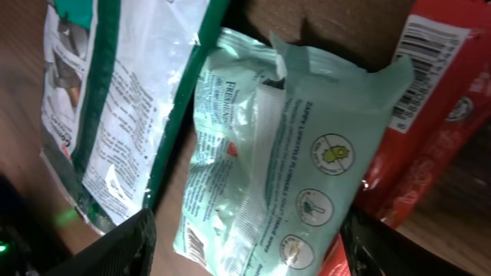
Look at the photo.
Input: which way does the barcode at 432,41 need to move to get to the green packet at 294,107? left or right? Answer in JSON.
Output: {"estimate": "left"}
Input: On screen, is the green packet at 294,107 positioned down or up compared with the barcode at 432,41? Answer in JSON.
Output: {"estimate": "down"}
